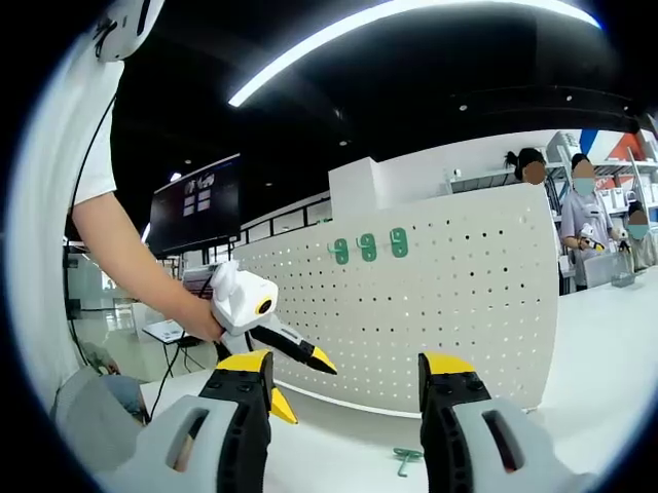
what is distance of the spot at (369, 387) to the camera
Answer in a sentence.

The image puts the spot at (369, 387) at a depth of 34.3 cm.

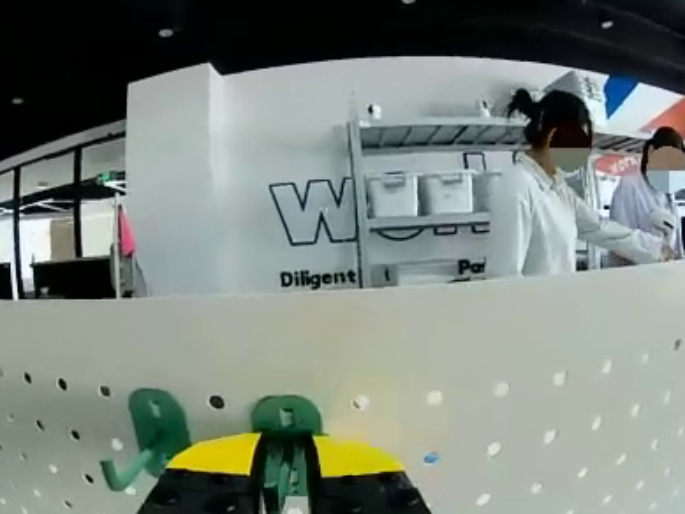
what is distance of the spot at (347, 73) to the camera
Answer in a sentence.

The image puts the spot at (347, 73) at a depth of 258.7 cm.

